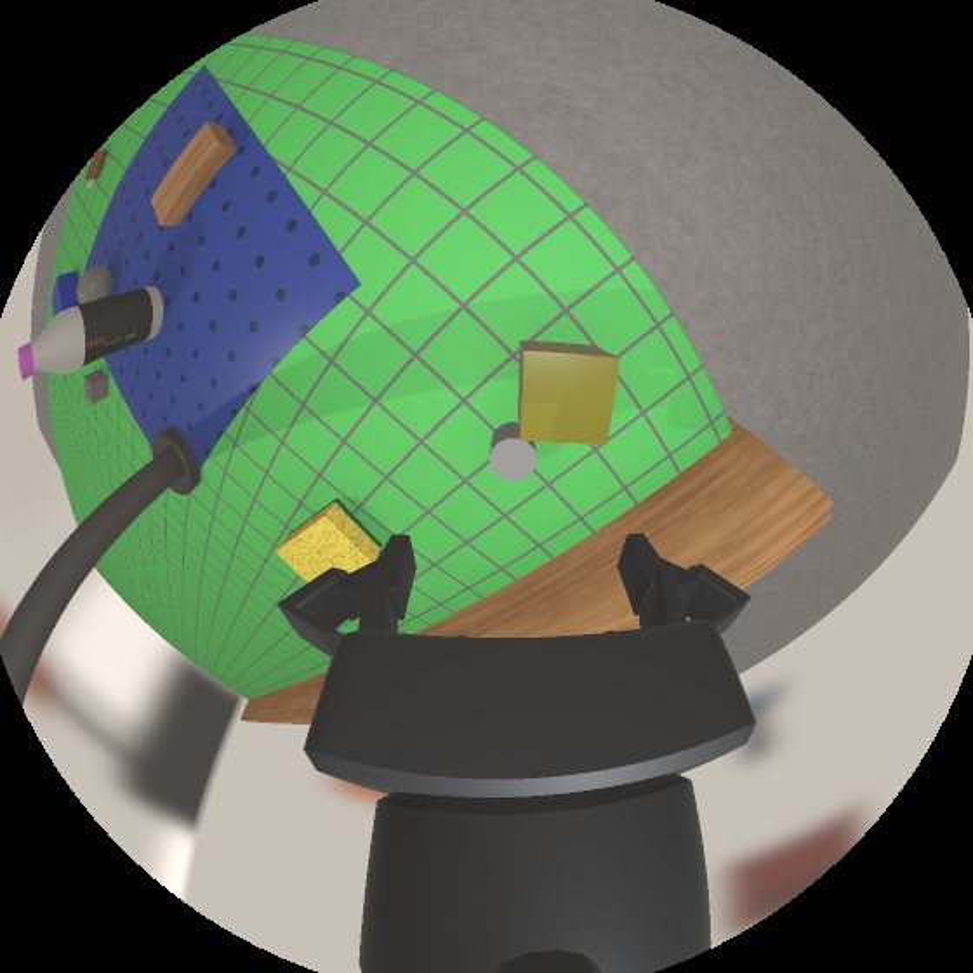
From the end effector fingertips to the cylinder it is 0.111 m.
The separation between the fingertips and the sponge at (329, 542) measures 0.229 m.
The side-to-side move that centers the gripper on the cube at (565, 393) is 0.030 m to the right.
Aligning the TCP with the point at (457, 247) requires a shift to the left.
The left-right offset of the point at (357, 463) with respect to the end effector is 0.132 m to the left.
